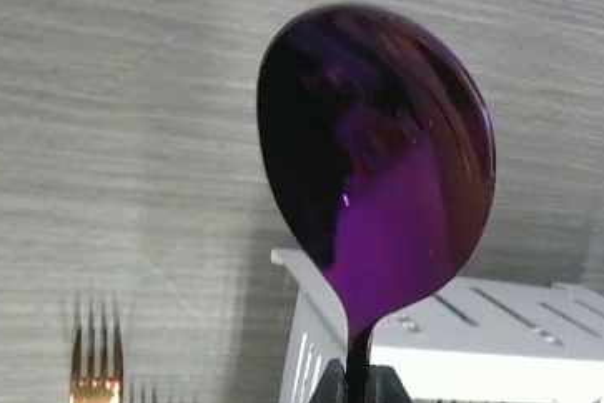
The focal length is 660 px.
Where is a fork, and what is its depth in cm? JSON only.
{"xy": [94, 382], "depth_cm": 31.2}
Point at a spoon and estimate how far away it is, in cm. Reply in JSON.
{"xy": [373, 122], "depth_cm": 12.0}
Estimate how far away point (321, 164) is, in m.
0.12
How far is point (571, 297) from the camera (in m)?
0.36
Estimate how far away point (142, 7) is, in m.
0.27
